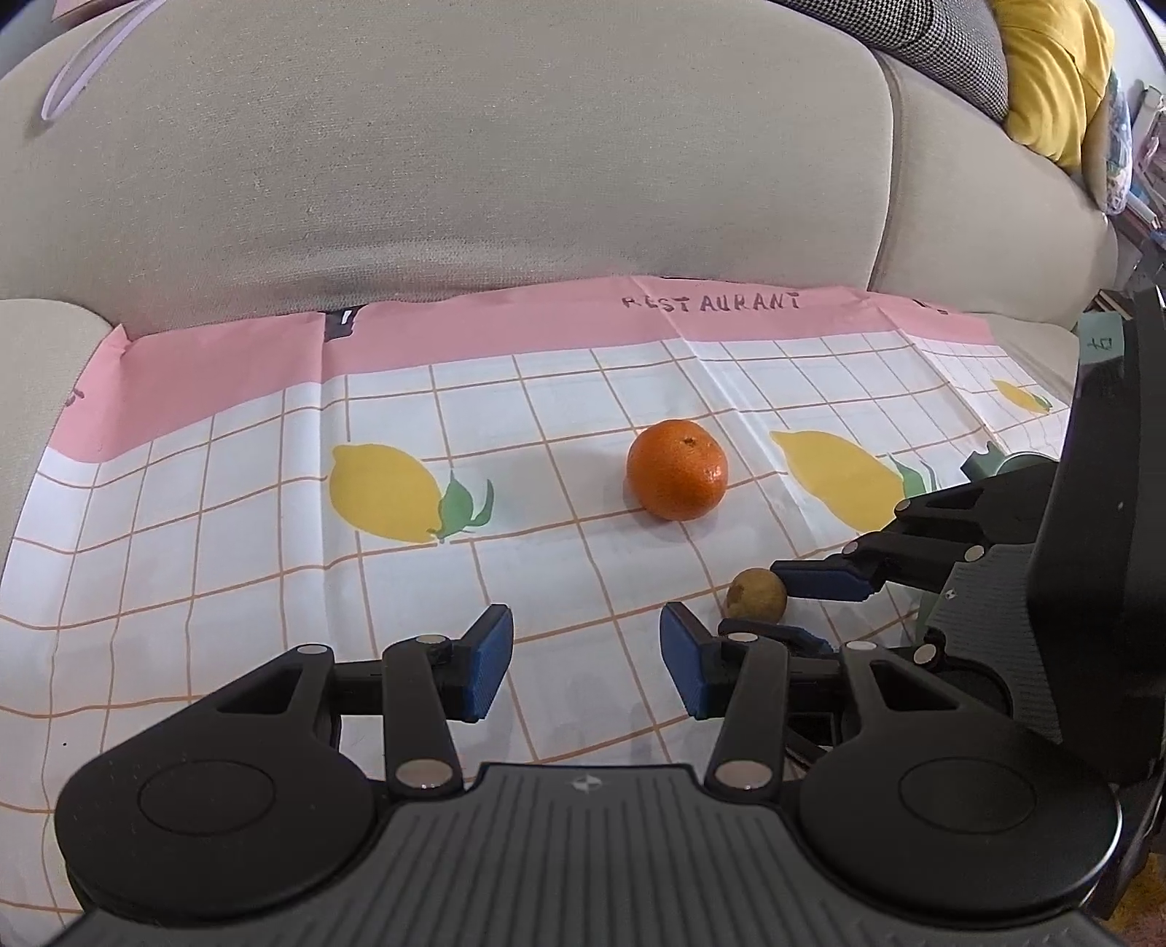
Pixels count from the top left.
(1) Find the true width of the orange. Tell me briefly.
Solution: Maybe 45mm.
